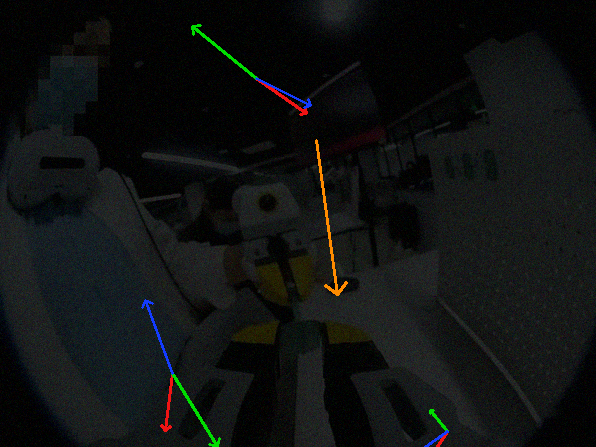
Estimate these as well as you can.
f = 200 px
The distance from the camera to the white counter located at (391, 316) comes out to 0.39 m.
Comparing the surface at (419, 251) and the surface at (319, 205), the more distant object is the surface at (319, 205).
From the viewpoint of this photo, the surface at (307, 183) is 5.10 m away.
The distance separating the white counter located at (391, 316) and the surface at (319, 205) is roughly 3.96 m.
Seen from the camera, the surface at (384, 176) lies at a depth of 4.67 m.
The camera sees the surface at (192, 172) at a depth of 4.59 m.
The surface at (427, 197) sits 1.94 m from the camera.
